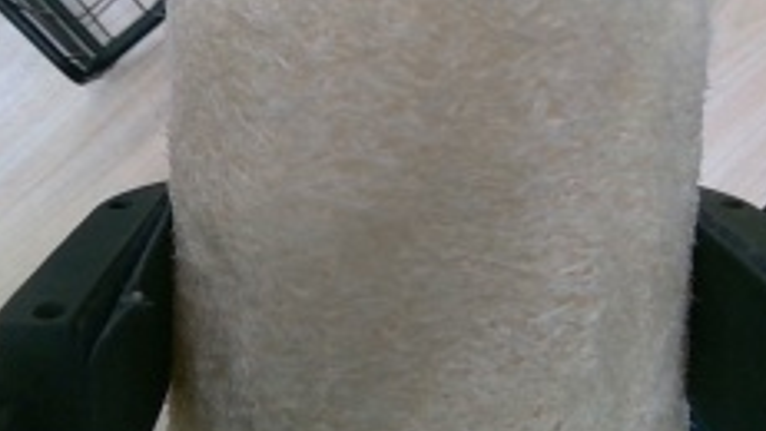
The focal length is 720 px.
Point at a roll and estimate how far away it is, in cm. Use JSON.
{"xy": [432, 250], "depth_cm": 7.2}
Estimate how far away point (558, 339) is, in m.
0.073
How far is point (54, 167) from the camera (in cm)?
21.6
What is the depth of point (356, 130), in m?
0.070
